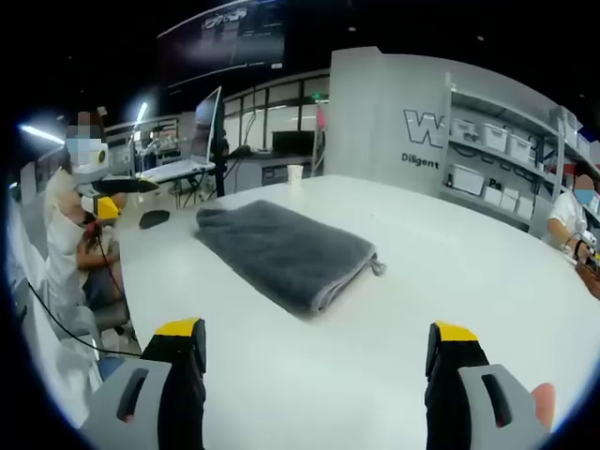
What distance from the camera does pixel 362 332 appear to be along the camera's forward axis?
201mm

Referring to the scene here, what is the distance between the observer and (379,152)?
251.3cm

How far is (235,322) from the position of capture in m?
0.20

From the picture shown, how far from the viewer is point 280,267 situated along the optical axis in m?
0.26

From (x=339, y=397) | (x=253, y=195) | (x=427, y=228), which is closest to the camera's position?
(x=339, y=397)

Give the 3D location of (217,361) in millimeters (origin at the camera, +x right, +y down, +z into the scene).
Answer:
(-93, 126, 151)

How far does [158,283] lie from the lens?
23.4 cm

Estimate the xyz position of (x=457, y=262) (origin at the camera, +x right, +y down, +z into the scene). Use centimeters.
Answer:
(31.7, 6.3, 33.9)

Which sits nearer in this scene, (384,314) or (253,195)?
(384,314)

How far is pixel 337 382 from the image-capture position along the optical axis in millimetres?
144

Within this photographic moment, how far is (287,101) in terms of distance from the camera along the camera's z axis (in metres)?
3.47

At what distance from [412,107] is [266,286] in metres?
2.86

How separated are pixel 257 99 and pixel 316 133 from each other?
2.60 metres

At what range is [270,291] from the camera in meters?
0.26

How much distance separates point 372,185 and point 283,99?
12.107ft

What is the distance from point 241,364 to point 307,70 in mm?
4150

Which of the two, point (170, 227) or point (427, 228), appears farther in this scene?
point (427, 228)
